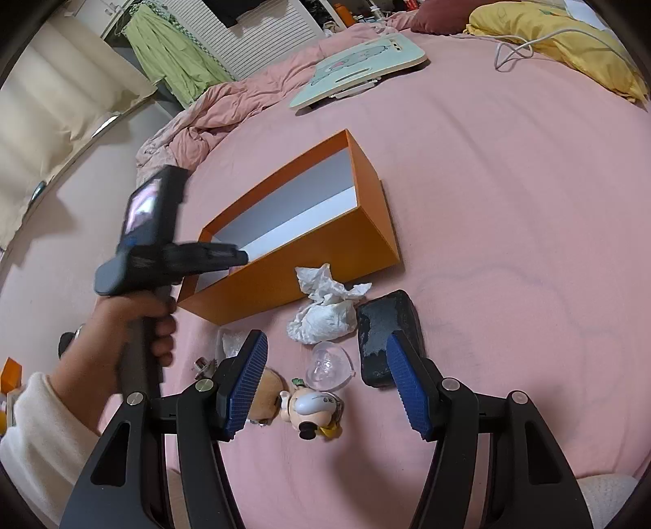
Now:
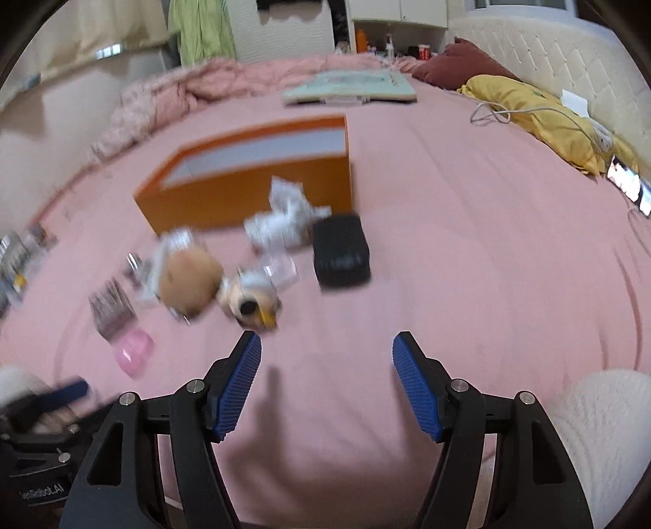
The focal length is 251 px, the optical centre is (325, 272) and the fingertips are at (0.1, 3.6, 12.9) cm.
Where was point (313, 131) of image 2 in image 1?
[323, 163]
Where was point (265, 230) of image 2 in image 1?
[307, 327]
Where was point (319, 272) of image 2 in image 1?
[367, 381]
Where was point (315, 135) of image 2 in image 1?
[326, 169]
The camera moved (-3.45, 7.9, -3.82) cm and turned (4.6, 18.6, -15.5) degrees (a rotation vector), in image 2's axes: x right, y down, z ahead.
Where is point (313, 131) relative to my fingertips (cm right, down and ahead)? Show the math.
In image 1: (323, 163)
Lens distortion: too large to triangulate
Depth by eye: about 27.9 cm
Right of the camera: about -1.4 cm
Down from the camera: about -17.6 cm
Offset = (right, down, depth) - fingertips = (-1.4, -17.6, 27.9) - (0.1, 3.6, 12.9) = (-1.5, -21.2, 15.0) cm
Would closing now pinch that exact spot? no
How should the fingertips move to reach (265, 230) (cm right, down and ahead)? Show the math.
In image 1: (307, 327)
Lens distortion: small
With the camera's turn undone = (307, 327) rotated by (-4.6, -18.6, 15.5) degrees = (200, 335)
Disparity in y = 335 - 230 = 105 px
Pixels from centre = 335 - 272 = 63 px
Depth = (focal length * move down - pixels from centre * move ahead) / disparity = (251 * 7.9 - 63 * (-3.82)) / 105 = (1982.9 - (-240.66)) / 105 = 2223.56 / 105 = 21.2 cm
Right of the camera: about -5.2 cm
Down from the camera: about -3.6 cm
Offset = (right, down, depth) - fingertips = (-5.2, -3.6, 21.2) - (0.1, 3.6, 12.9) = (-5.3, -7.2, 8.3) cm
Would closing now pinch that exact spot? no
